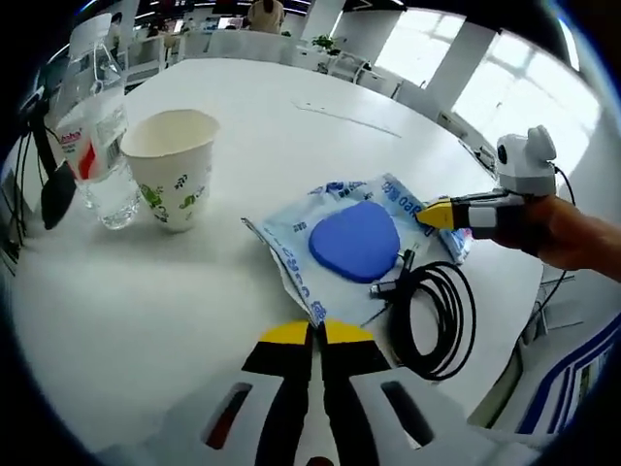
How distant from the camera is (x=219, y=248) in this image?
0.148m

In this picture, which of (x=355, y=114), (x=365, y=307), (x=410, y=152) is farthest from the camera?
(x=355, y=114)

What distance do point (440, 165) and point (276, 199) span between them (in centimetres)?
48.2

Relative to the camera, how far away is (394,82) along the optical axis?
8.727 feet

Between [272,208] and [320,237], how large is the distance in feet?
0.178

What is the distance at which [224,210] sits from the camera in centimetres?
17.0

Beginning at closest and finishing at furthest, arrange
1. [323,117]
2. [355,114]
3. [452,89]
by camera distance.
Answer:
[323,117] < [355,114] < [452,89]

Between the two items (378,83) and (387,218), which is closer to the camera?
(387,218)

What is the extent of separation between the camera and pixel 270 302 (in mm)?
138

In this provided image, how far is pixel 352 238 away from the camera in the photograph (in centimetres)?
18.3

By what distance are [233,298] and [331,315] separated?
0.234 feet

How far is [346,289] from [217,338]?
0.339 ft

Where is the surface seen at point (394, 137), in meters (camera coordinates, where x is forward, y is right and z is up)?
(0.445, 0.193, 0.233)

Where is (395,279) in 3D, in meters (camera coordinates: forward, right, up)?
(0.176, 0.073, -0.044)

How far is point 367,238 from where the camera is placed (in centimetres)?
18.9

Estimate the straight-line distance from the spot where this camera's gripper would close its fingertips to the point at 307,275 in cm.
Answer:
3.4

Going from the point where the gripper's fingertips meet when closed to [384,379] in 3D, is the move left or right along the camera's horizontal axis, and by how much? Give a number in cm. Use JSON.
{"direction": "right", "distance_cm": 2.5}

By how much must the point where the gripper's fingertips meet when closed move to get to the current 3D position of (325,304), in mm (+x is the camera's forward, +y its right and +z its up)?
(20, 9, -3)

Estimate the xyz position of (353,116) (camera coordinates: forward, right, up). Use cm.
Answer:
(42.9, 8.9, 27.2)

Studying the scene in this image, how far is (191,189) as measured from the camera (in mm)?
116

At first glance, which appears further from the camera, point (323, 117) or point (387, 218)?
point (323, 117)

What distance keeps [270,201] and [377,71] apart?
410.0 centimetres

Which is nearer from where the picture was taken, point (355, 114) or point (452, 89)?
point (355, 114)

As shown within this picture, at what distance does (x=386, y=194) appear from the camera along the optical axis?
23.4 centimetres

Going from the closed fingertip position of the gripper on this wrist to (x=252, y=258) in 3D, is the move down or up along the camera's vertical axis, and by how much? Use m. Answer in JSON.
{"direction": "up", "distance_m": 0.029}

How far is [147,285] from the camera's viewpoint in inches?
4.26

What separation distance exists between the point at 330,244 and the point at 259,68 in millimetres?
732
